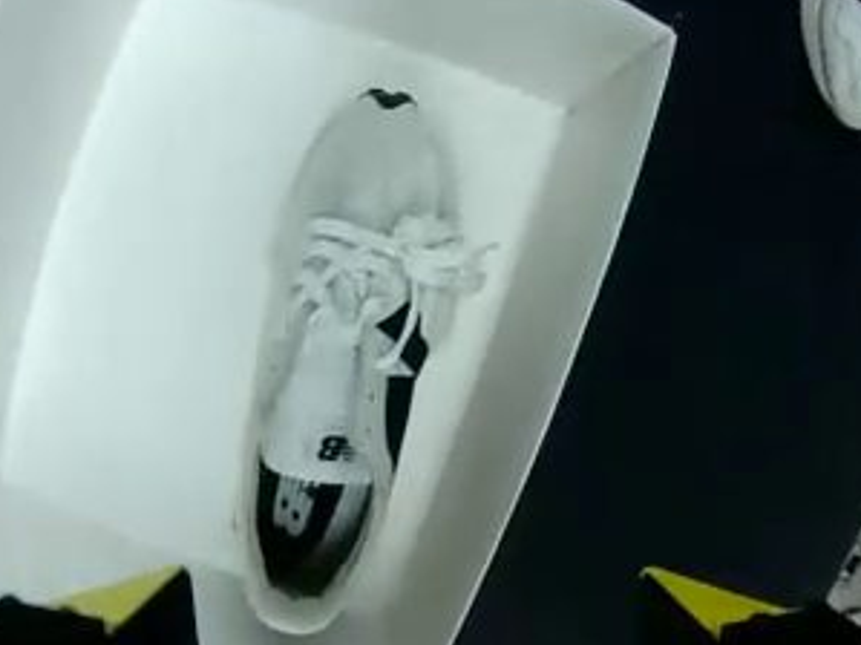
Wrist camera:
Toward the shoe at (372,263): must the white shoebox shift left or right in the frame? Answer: right
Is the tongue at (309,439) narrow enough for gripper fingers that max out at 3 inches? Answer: yes
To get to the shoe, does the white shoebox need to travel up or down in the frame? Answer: down
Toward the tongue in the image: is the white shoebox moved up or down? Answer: down
